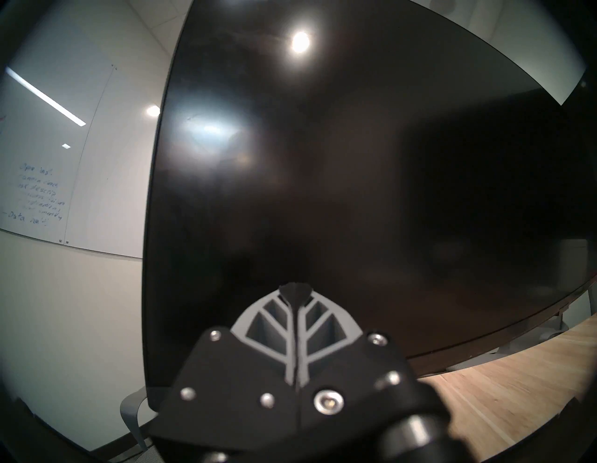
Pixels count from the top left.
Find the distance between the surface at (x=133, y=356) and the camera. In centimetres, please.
approx. 117 cm
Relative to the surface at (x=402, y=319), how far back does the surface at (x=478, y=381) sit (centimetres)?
approx. 29 cm
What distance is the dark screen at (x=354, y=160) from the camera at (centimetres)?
approx. 16 cm
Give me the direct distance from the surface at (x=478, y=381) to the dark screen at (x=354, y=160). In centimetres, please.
approx. 63 cm
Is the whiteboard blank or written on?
The whiteboard has some handwriting on it.
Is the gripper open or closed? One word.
Closed
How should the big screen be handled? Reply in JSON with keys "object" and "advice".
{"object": "big screen", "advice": "Avoid pressing or scratching the glossy front; hold it only by its edges."}
